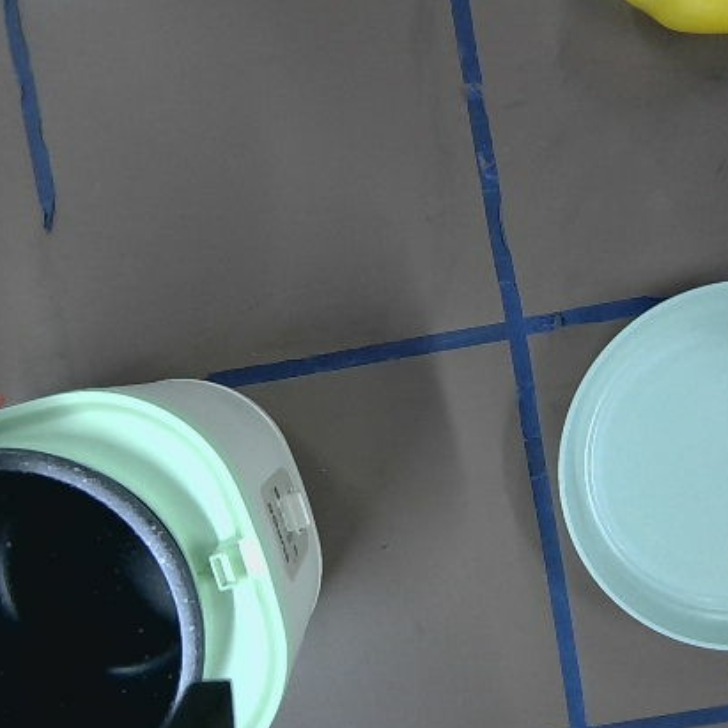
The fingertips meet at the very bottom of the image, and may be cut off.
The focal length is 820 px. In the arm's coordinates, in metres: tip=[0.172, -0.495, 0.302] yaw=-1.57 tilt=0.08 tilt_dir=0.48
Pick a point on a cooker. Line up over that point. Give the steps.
Cooker: pixel (61, 627)
Going straight down, the gripper lands at: (461, 484)
Error right in the picture ≈ -0.199 m
Error up in the picture ≈ -0.061 m
Picture right, in the arm's axes = (cos(yaw), sin(yaw)) = (cos(-1.57), sin(-1.57)) = (0.001, -1.000)
Picture up, in the arm's axes = (-sin(yaw), cos(yaw)) = (1.000, 0.001)
Move = error right × picture right + error up × picture up = -0.199 × (0.001, -1.000) + (-0.061) × (1.000, 0.001) = (-0.061, 0.199) m
Goal = tip + move = (0.172, -0.495) + (-0.061, 0.199) = (0.111, -0.296) m
Distance to move = √((-0.061)² + 0.199²) = 0.208 m
Already lined up (within 0.02 m)? 0.208 ≥ 0.02, so no
